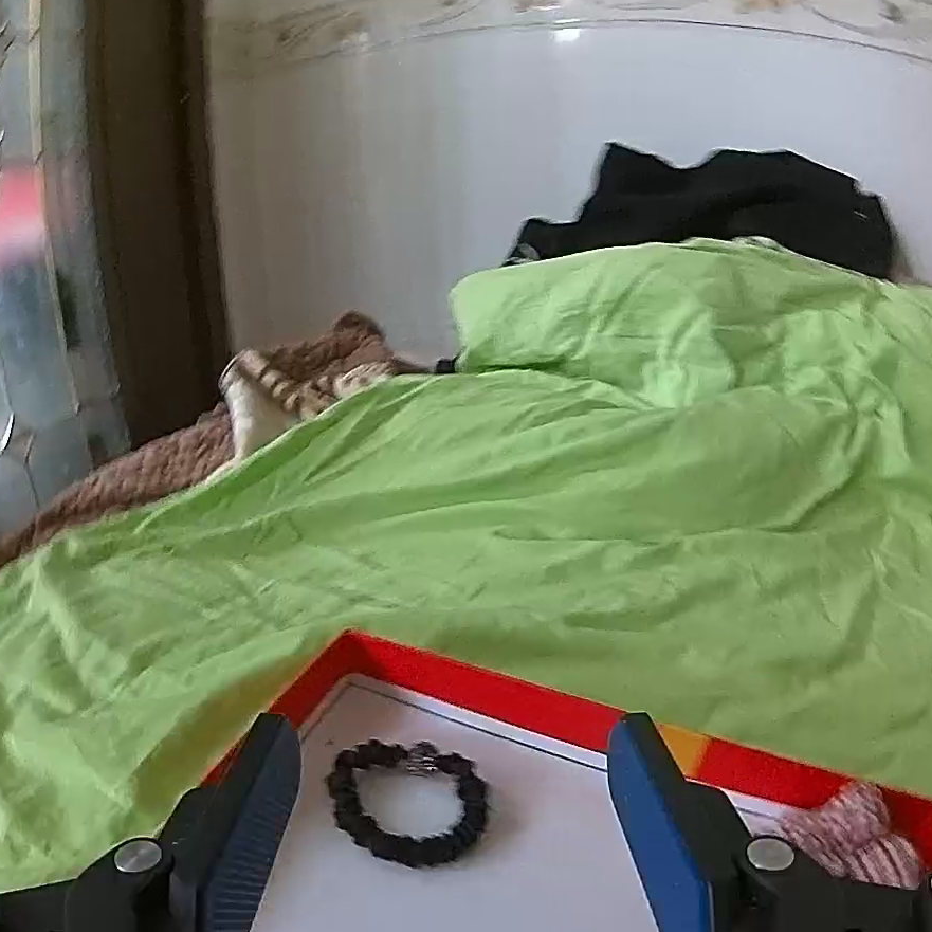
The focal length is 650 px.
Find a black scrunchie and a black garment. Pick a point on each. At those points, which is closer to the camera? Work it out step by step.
Black scrunchie: pixel (446, 846), depth ≈ 20.8 cm
Black garment: pixel (781, 197), depth ≈ 54.4 cm
Comparison: 20.8 < 54.4
Closer to the camera: black scrunchie
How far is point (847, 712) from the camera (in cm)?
27.6
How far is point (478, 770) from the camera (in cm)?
24.4
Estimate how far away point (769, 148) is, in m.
0.62
